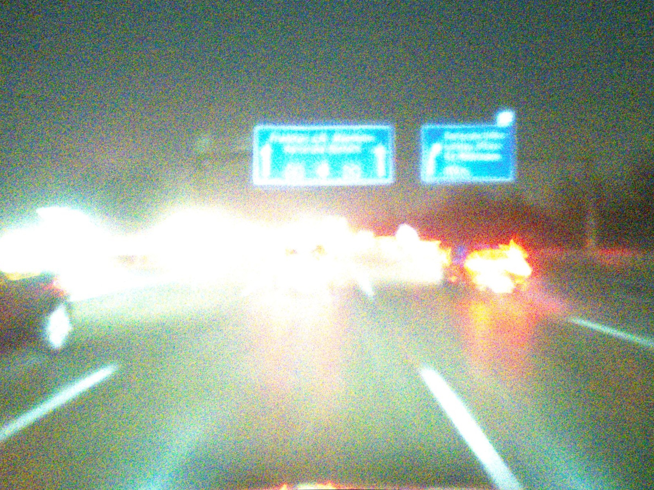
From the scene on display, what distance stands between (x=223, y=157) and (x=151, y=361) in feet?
119

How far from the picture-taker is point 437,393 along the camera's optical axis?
6815mm

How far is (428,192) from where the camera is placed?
4380cm

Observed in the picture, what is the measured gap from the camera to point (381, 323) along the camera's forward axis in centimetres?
1233

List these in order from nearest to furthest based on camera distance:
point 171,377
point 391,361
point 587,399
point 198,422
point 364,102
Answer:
point 198,422, point 587,399, point 171,377, point 391,361, point 364,102

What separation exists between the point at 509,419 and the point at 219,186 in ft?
128

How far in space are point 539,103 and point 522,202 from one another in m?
6.30

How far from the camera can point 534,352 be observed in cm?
921

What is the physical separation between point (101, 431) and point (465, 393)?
3520 millimetres

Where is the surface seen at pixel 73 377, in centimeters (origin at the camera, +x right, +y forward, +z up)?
(-282, 745, -142)

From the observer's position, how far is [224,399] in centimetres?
653

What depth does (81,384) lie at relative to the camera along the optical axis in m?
6.87

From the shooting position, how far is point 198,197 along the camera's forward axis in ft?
145

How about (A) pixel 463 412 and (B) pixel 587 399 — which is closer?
(A) pixel 463 412

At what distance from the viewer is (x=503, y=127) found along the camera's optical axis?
1719 inches

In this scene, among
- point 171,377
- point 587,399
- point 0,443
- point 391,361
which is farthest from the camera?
point 391,361

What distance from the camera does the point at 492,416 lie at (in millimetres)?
5921

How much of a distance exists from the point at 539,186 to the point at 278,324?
3476 cm

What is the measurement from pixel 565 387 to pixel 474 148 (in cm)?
3792

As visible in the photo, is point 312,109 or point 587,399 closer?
point 587,399

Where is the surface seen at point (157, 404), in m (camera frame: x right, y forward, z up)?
(-1.58, 6.17, -1.41)

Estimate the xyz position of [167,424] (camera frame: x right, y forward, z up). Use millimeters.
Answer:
(-1352, 5646, -1450)

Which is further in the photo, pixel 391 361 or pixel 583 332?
pixel 583 332
